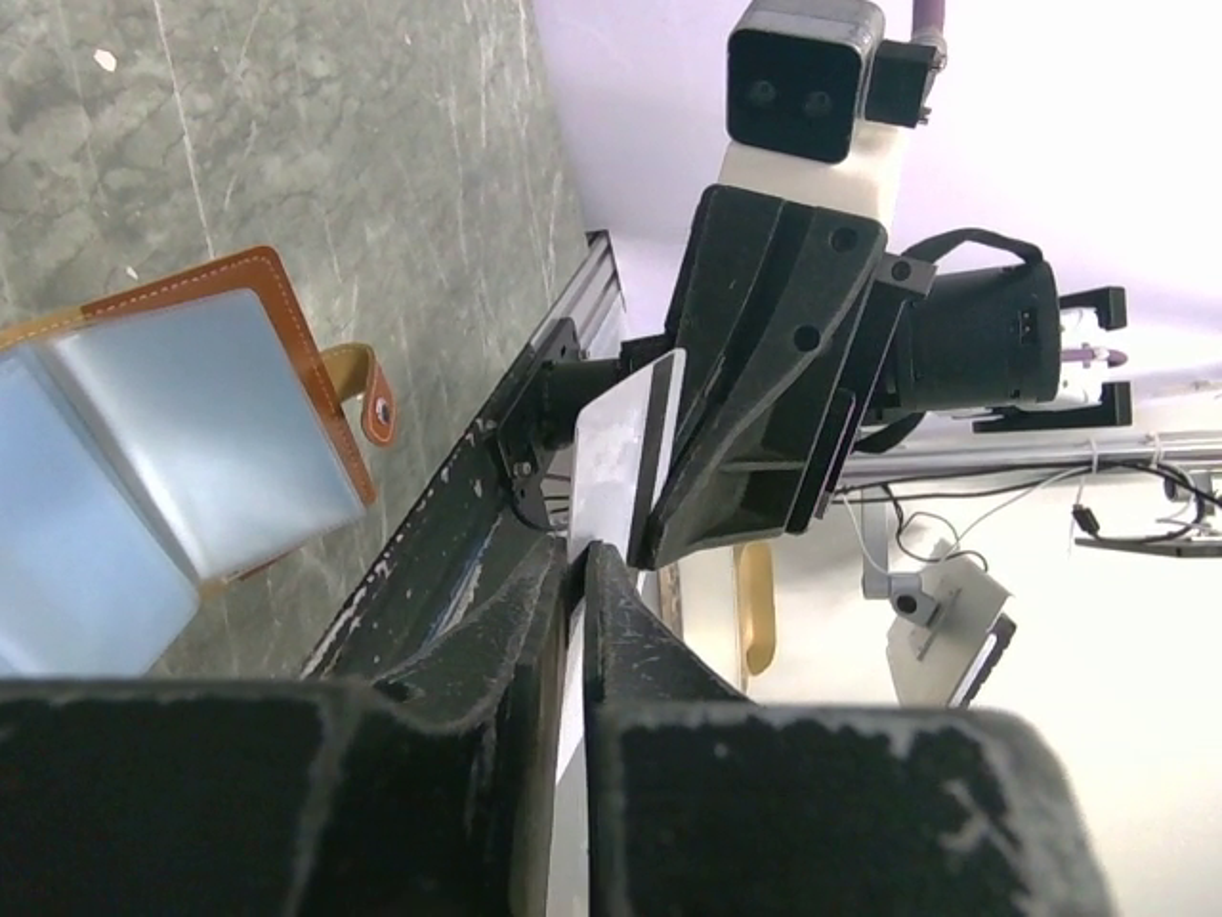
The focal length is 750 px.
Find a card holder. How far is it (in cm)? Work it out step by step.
Position in the image: (182, 440)
Edge pixels: (97, 304), (195, 610)
Size in pixels = sqrt((195 - 97)^2 + (610 - 304)^2) = 321 px
Physical size ≈ 10.0 cm
Distance = focal length * physical size / size in pixels = 750 * 10.0 / 321 = 23.4 cm
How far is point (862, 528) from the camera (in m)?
0.90
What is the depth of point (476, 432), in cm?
47.9
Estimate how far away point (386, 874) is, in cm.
3.9
